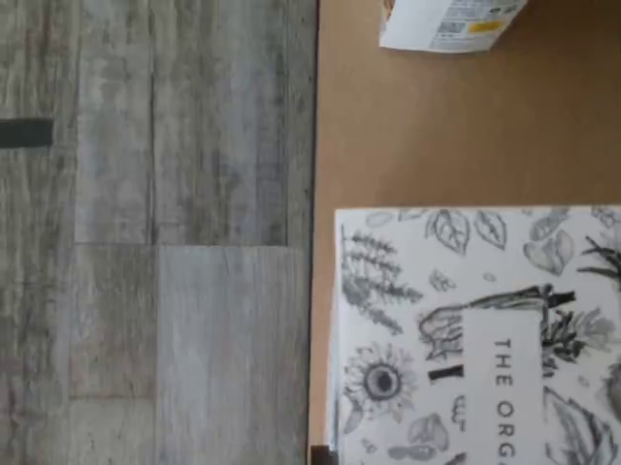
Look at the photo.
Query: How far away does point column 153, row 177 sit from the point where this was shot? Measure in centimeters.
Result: 37.7 centimeters.
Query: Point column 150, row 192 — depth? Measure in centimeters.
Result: 37.6 centimeters.
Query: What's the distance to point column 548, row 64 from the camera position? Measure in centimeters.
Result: 30.9 centimeters.
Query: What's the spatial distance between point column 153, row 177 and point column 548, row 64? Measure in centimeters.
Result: 24.2 centimeters.
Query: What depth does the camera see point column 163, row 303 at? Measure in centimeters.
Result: 37.2 centimeters.
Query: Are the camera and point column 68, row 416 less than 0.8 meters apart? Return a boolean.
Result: True
